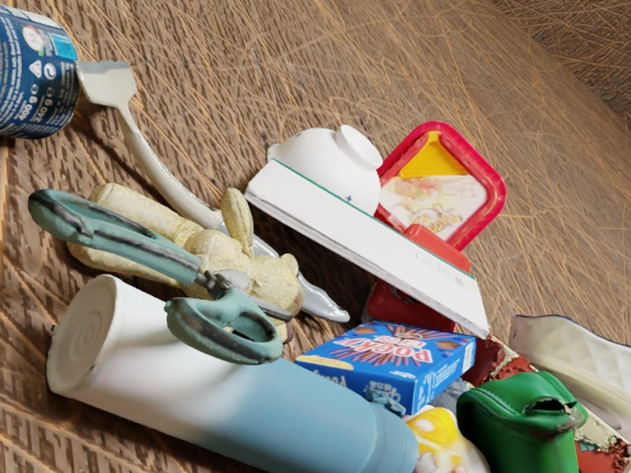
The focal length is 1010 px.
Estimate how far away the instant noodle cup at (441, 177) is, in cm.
102.1
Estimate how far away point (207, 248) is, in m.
0.593
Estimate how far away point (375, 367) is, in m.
0.696
